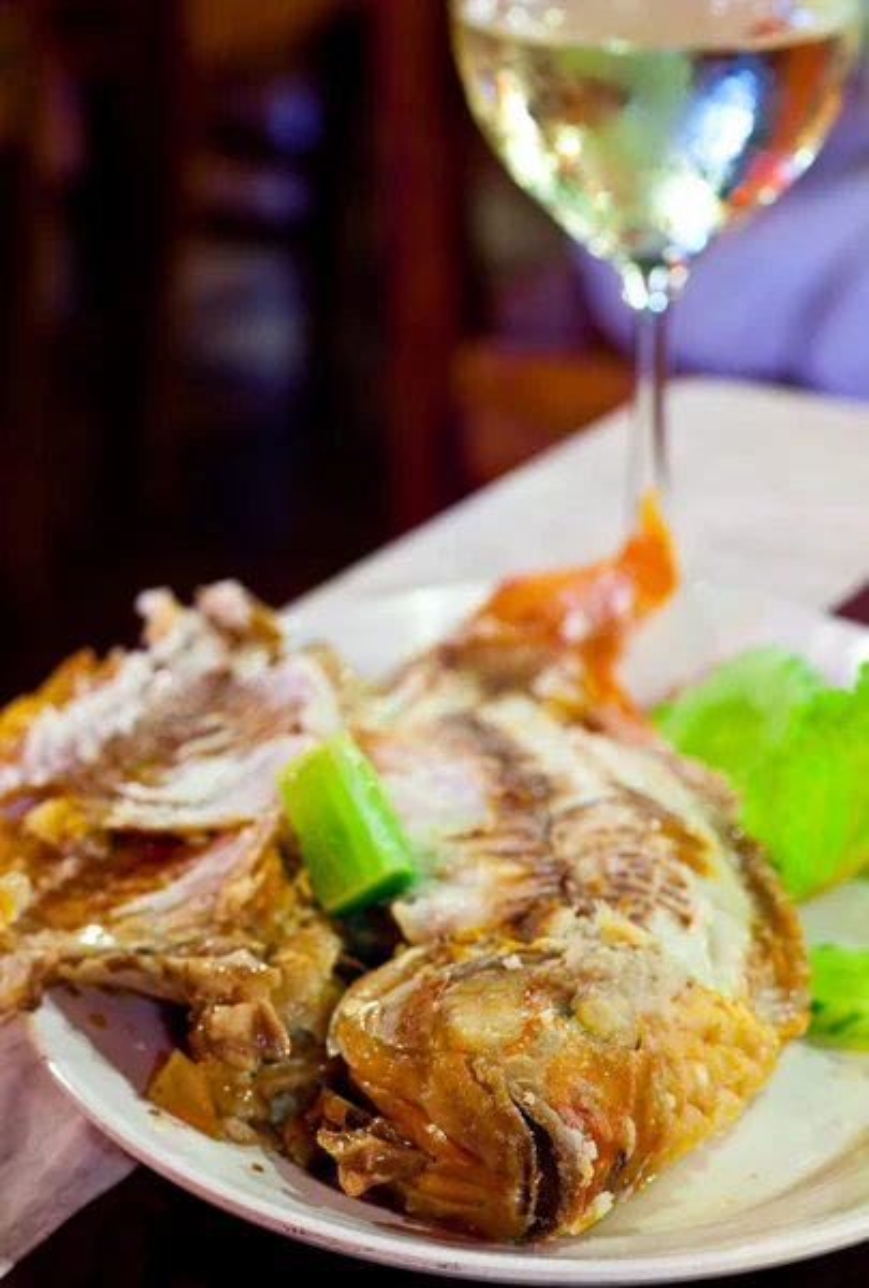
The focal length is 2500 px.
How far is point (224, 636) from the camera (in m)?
0.48
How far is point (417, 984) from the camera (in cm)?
38.0
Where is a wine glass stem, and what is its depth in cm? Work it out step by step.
Position in the image: (651, 404)
Edge pixels: (631, 524), (653, 293)
Apparent size = √((653 − 631)² + (524 − 293)²) = 232 px
Physical size ≈ 5.5 cm
Depth = focal length × physical size / apparent size = 2500 × 5.5 / 232 = 59.3 cm
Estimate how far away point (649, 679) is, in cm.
53.5
